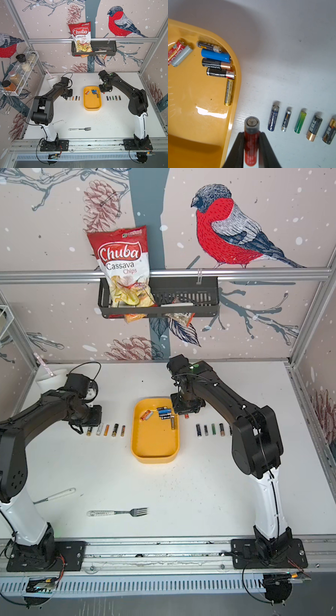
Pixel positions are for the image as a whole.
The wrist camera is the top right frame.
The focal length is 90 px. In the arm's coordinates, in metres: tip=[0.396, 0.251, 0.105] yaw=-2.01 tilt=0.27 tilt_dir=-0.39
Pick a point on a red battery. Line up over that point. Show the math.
Red battery: at (251, 126)
Spot straight below the gripper: (250, 137)
Error right in the picture ≈ 0.001 m
Error up in the picture ≈ 0.018 m
Picture right, in the arm's axes = (cos(yaw), sin(yaw)) = (cos(-2.01), sin(-2.01)) = (-0.425, -0.905)
Picture up, in the arm's axes = (-sin(yaw), cos(yaw)) = (0.905, -0.425)
Move = error right * picture right + error up * picture up = 0.001 * (-0.425, -0.905) + 0.018 * (0.905, -0.425) = (0.016, -0.009) m
Target = tip + move = (0.396, 0.251) + (0.016, -0.009) = (0.412, 0.242) m
Length of the move = sqrt(0.016^2 + (-0.009)^2) = 0.018 m
Lined up to begin with (within 0.02 m)? 0.018 < 0.02, so yes
